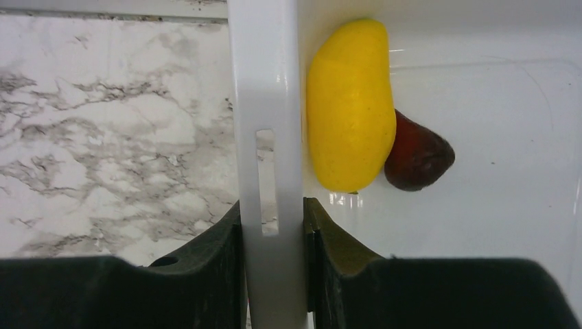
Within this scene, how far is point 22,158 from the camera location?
0.310m

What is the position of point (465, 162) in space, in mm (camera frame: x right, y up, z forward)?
(161, 4, 276)

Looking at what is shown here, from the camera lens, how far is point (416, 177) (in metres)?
0.237

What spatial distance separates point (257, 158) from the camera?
0.336 feet

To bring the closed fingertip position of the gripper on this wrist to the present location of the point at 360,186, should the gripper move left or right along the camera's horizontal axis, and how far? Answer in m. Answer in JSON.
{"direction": "right", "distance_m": 0.060}

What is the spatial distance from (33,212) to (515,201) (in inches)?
18.97

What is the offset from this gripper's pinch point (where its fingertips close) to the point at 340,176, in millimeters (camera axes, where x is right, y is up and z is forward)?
(44, 11, 84)

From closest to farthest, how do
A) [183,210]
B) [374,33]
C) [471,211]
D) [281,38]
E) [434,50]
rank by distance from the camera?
[281,38]
[374,33]
[434,50]
[471,211]
[183,210]

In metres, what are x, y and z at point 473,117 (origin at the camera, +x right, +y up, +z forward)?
(0.164, 0.045, 0.269)

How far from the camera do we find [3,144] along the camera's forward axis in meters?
0.311

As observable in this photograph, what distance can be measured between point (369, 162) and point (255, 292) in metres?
0.149

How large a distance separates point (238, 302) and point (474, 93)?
27.1 cm

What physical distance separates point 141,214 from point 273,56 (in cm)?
27.2

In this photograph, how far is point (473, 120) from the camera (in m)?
0.269

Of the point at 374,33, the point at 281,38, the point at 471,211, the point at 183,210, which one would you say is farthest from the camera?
the point at 183,210

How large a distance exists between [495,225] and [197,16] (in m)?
0.363

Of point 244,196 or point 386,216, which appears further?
point 386,216

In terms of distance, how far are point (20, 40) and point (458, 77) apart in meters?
0.442

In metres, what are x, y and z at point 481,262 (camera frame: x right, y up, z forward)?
(0.022, -0.011, 0.034)

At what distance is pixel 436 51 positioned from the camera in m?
0.252

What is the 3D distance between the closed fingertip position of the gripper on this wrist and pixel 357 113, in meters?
0.105

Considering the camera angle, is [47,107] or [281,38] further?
[47,107]

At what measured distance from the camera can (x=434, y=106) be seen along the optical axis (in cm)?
26.8

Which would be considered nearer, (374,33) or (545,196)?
(374,33)

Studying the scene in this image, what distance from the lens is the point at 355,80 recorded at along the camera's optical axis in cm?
21.8

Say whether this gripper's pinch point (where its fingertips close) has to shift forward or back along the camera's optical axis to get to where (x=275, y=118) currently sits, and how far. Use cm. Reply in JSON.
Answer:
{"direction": "back", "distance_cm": 4.9}

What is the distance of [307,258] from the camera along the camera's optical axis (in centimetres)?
10.7
